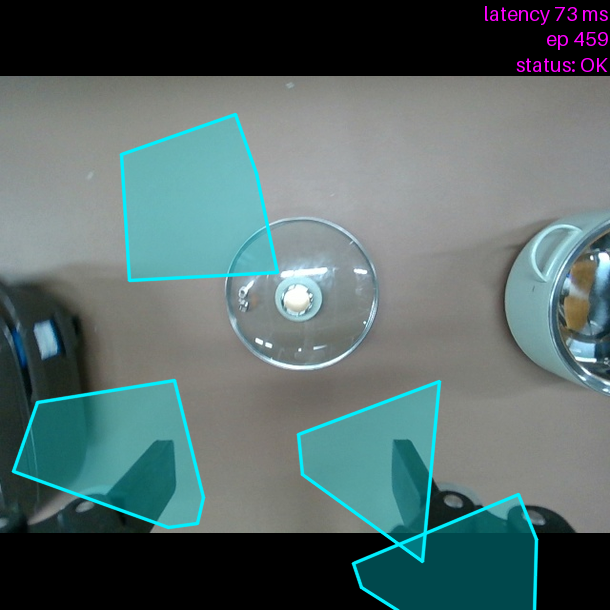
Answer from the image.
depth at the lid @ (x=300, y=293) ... 544 millimetres
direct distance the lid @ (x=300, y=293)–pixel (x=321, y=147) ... 221 millimetres
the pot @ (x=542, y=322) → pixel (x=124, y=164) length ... 634 millimetres
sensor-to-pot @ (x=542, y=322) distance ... 450 millimetres
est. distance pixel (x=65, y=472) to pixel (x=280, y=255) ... 455 millimetres
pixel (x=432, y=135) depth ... 541 millimetres
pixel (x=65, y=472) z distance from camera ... 540 millimetres
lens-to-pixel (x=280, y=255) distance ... 575 millimetres
